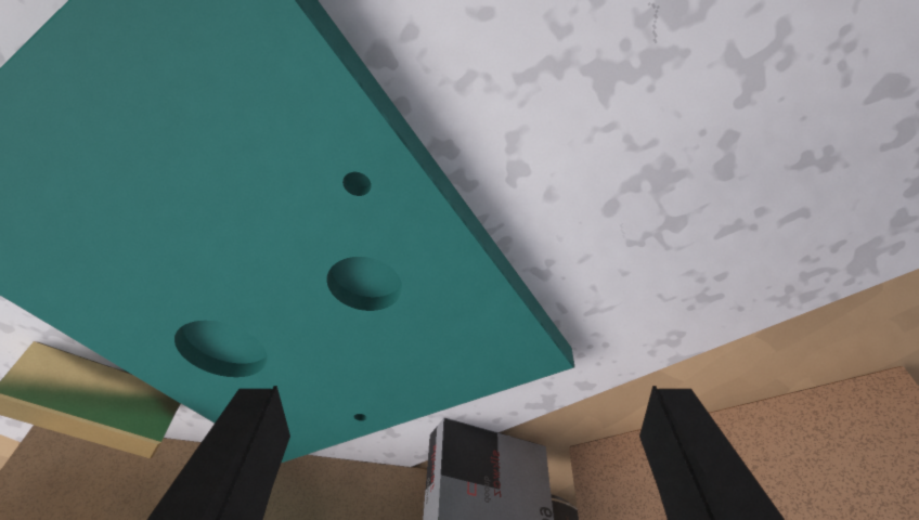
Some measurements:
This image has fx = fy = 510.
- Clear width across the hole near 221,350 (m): 0.030
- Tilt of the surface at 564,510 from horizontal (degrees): 90
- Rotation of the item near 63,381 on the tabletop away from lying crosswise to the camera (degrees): 34
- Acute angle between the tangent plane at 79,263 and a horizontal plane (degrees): 0
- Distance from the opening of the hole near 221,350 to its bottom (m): 0.006
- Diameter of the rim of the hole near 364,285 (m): 0.022
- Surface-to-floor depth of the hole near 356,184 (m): 0.004
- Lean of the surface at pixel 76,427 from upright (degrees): 90
